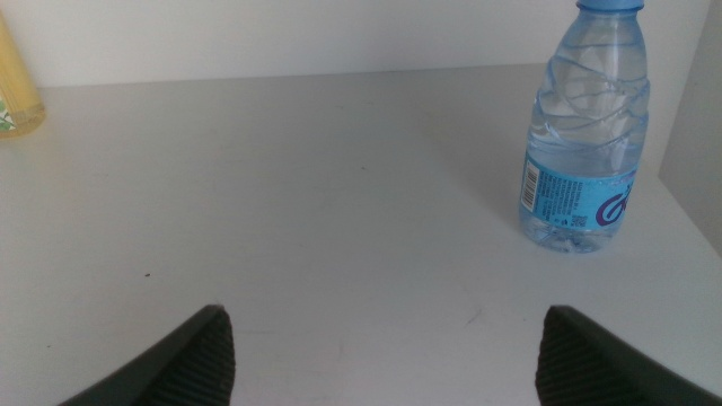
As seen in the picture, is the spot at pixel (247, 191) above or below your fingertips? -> above
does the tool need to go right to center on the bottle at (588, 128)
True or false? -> true
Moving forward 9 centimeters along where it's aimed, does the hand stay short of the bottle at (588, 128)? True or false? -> true
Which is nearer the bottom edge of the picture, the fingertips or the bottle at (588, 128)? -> the fingertips
